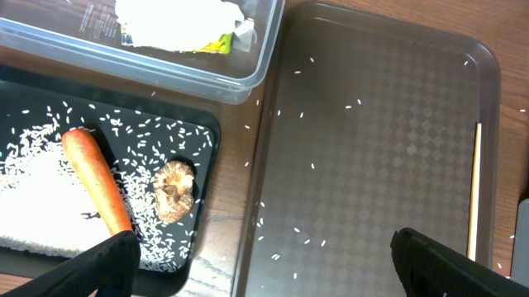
Would it be wrong to say the small brown wrinkled food chunk seen at x=173, y=176 is in the right half of the picture? Return JSON.
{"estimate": "yes"}
After turning this image a quarter turn counterclockwise, is the carrot seen at x=83, y=153 above or below the small brown wrinkled food chunk seen at x=173, y=176? Return JSON.
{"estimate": "below"}
